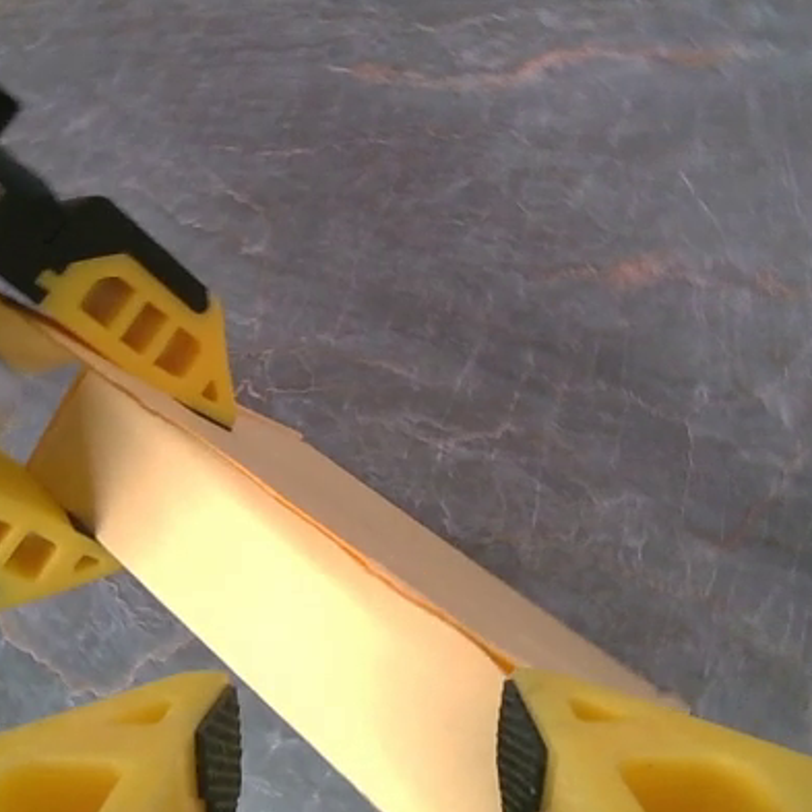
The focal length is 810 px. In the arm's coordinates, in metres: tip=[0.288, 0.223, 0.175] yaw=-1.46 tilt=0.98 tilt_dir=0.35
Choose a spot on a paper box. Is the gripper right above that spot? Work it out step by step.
Paper box: at (294, 596)
Going straight down, the gripper lands at: (480, 748)
Gap right in the picture ≈ -0.034 m
Gap up in the picture ≈ 0.029 m
Picture right, in the arm's axes = (cos(yaw), sin(yaw)) = (cos(-1.46), sin(-1.46)) = (0.111, -0.994)
Picture up, in the arm's axes = (-sin(yaw), cos(yaw)) = (0.994, 0.111)
Move = gap right * picture right + gap up * picture up = -0.034 * (0.111, -0.994) + 0.029 * (0.994, 0.111) = (0.025, 0.037) m
Goal = tip + move = (0.288, 0.223) + (0.025, 0.037) = (0.313, 0.260) m
Distance to move = sqrt(0.025^2 + 0.037^2) = 0.045 m
Lined up (within 0.02 m)? 0.045 >= 0.02, so no
